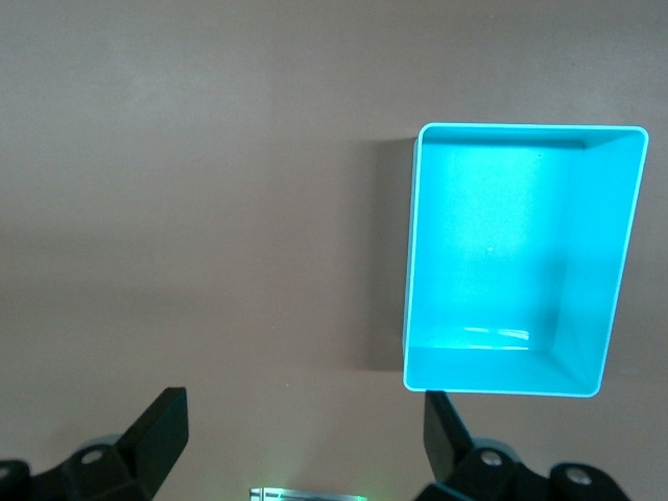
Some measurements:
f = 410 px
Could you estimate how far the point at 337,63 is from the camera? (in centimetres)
I'd say 50.9 cm.
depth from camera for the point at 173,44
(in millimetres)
About 513 mm.
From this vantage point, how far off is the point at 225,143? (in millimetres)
That's 540 mm.
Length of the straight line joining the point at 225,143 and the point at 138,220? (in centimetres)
I'd say 17.0 cm.
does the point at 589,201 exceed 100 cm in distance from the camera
No
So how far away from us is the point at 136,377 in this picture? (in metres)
Around 0.632 m.
